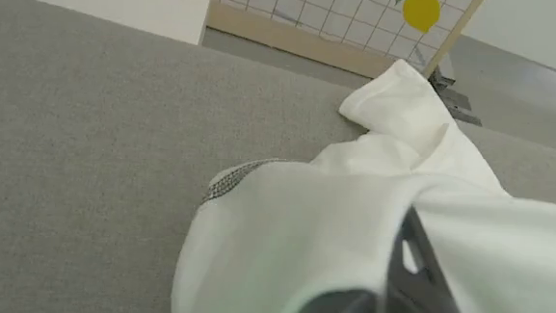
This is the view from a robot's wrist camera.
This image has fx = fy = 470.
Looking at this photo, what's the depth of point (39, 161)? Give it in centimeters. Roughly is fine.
Point (39, 161) sits about 32 centimeters away.
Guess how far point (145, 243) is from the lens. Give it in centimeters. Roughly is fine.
Around 30 centimeters.
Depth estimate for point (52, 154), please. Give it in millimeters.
Around 321 millimeters.
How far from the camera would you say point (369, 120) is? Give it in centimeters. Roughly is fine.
The camera is 41 centimeters from point (369, 120).
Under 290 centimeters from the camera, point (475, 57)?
yep
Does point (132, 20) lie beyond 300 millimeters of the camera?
yep
